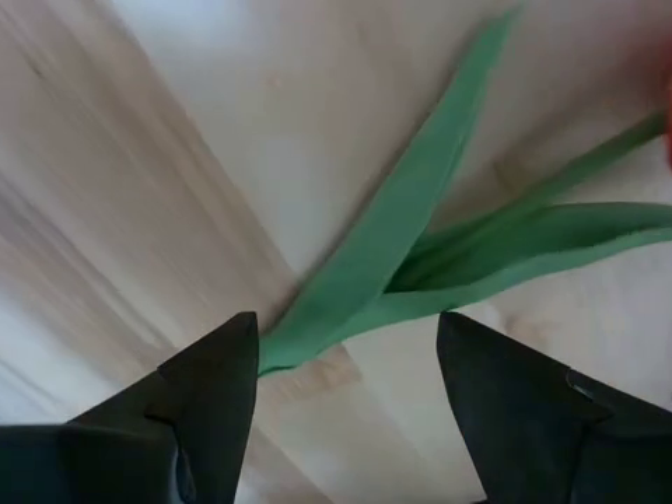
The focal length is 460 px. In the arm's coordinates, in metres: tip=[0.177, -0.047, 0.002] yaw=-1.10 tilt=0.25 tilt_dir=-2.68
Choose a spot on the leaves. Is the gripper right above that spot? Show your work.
Leaves: pixel (350, 328)
Spot straight below the gripper: (346, 309)
Error right in the image ~ 0.001 m
Error up in the image ~ -0.006 m
Image right, in the arm's axes = (cos(yaw), sin(yaw)) = (cos(-1.10), sin(-1.10)) = (0.454, -0.891)
Image up, in the arm's axes = (-sin(yaw), cos(yaw)) = (0.891, 0.454)
Move = error right * image right + error up * image up = 0.001 * (0.454, -0.891) + (-0.006) * (0.891, 0.454) = (-0.005, -0.004) m
Goal = tip + move = (0.177, -0.047) + (-0.005, -0.004) = (0.172, -0.051) m
Length of the move = sqrt((-0.005)**2 + (-0.004)**2) = 0.006 m
Lined up (within 0.02 m)? 0.006 < 0.02, so yes
